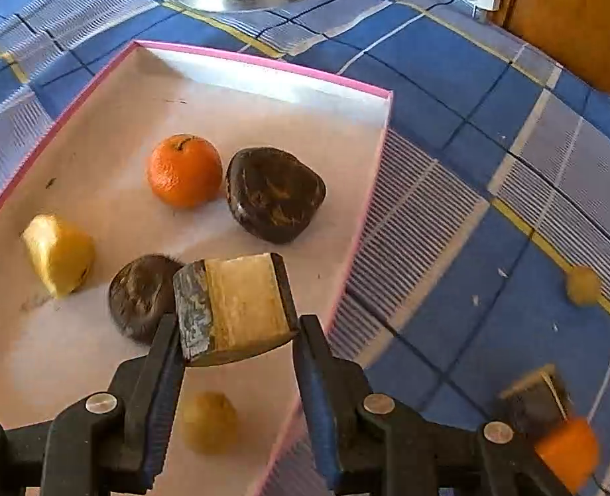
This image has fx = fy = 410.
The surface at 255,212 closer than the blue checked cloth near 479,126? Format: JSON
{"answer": true}

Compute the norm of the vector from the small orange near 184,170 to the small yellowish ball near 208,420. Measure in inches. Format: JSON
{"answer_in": 4.7}

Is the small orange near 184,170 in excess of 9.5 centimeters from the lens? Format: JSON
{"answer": true}

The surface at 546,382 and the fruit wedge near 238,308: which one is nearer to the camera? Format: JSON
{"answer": "fruit wedge near 238,308"}

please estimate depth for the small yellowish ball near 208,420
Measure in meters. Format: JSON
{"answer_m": 0.147}

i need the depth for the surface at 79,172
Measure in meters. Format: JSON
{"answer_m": 0.226}

